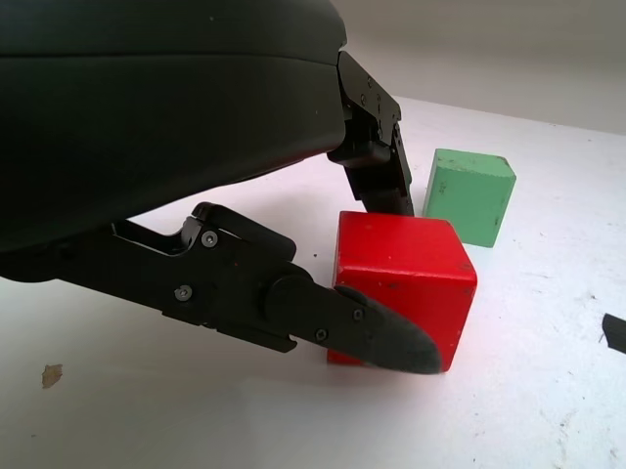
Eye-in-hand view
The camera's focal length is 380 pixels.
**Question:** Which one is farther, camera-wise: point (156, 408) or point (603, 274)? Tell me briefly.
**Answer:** For point (156, 408) versus point (603, 274), the deeper object is point (603, 274).

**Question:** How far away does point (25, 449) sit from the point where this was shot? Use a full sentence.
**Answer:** Seen from the camera, point (25, 449) lies at a depth of 119 millimeters.

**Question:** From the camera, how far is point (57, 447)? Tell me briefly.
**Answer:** Along the camera's viewing axis, point (57, 447) is 119 millimeters out.

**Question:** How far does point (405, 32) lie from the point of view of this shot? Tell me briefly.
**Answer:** Point (405, 32) sits 554 millimeters from the camera.

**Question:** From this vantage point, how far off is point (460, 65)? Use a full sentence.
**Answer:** The estimated depth of point (460, 65) from the camera is 532 millimeters.

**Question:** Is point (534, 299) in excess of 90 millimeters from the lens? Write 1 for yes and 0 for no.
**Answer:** 1

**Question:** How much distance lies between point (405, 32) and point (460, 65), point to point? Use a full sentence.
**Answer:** Measured in 3D, the distance from point (405, 32) to point (460, 65) is 94 millimeters.

